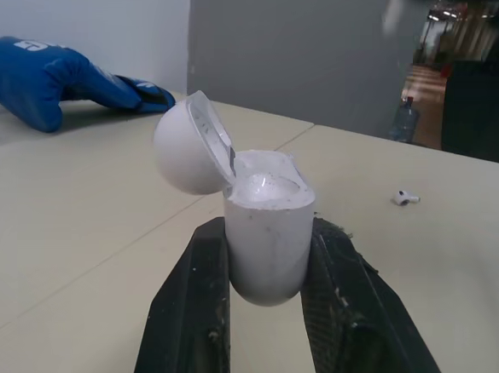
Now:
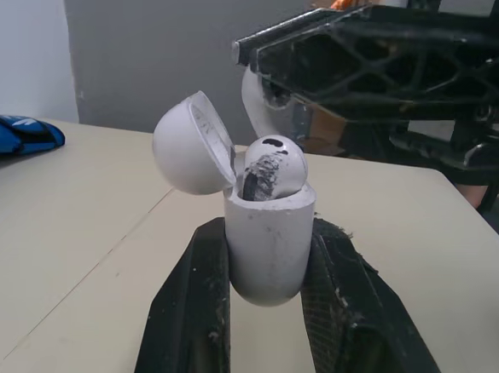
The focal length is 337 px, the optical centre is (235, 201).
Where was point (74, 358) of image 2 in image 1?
hidden
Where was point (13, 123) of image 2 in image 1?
[137, 84]
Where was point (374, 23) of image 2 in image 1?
moved
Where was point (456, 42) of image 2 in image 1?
moved
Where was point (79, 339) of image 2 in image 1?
hidden
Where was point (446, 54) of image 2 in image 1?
moved
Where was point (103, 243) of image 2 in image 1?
[204, 198]
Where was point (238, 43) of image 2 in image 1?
moved
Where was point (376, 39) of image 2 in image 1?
moved
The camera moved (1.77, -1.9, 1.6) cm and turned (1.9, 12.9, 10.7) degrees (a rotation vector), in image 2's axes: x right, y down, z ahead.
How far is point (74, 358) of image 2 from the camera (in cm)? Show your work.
Same point in image 1: hidden, so can't triangulate
Estimated depth: about 20.7 cm
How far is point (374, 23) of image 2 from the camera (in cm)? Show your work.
Same point in image 1: it moved, so can't triangulate
Estimated depth: about 7.8 cm
